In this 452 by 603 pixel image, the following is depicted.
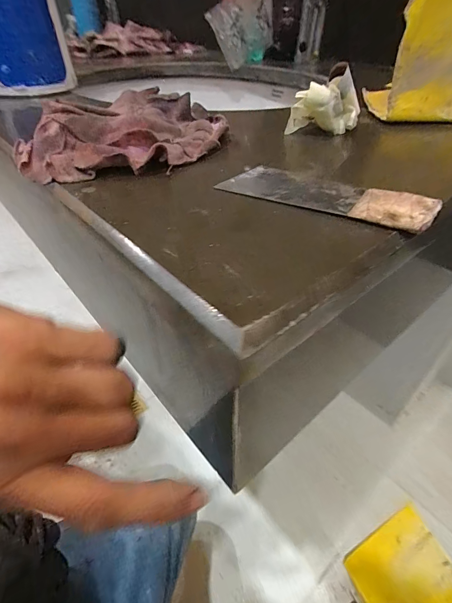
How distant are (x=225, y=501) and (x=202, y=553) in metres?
0.11

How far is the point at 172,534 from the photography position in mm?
539

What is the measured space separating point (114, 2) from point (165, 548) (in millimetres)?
1340

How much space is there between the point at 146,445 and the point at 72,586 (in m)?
0.44

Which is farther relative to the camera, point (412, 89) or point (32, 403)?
point (412, 89)

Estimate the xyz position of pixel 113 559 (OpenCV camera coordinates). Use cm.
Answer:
(-16.2, 37.3, 47.1)

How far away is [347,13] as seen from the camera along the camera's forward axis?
0.63 m

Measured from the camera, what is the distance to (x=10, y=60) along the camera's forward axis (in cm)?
34.5

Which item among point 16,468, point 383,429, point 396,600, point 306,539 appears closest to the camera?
point 16,468

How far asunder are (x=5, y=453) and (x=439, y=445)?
1064 mm

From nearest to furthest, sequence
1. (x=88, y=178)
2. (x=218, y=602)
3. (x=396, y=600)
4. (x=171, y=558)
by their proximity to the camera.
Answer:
1. (x=88, y=178)
2. (x=396, y=600)
3. (x=171, y=558)
4. (x=218, y=602)

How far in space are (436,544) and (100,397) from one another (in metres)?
0.22

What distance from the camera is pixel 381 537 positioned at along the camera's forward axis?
0.23 metres

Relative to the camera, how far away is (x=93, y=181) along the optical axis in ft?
0.60

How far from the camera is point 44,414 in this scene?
0.13 m

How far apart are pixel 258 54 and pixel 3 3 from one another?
431mm

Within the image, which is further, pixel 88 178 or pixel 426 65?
pixel 426 65

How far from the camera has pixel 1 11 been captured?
324 mm

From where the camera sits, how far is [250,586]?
0.67 m

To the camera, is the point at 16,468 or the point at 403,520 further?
the point at 403,520

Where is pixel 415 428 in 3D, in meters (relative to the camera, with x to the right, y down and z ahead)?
(0.536, 0.358, 0.921)

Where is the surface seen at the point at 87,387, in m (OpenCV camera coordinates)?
(-0.062, 0.039, 0.146)

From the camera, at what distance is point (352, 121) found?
0.23 m
